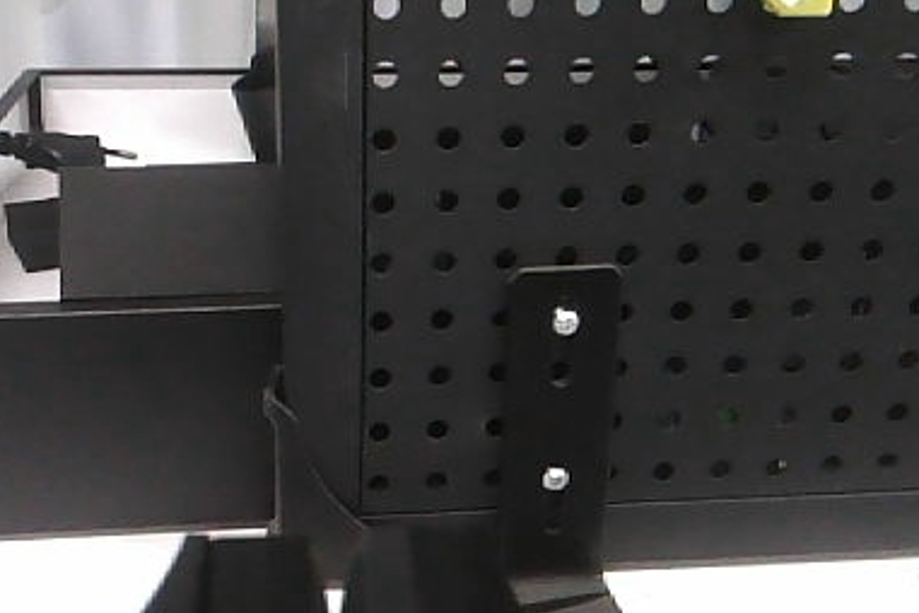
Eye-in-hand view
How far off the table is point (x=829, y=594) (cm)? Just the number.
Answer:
0.0
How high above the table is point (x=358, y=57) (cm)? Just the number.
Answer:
14.9
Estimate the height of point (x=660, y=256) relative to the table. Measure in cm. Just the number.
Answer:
9.7
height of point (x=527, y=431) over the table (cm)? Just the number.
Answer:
5.1
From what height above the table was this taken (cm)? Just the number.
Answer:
22.6
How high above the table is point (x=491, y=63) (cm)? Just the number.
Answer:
14.7
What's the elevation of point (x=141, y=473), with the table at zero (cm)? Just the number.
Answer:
1.9
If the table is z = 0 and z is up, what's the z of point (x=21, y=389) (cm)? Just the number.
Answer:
4.9
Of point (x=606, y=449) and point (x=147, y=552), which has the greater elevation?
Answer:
point (x=606, y=449)
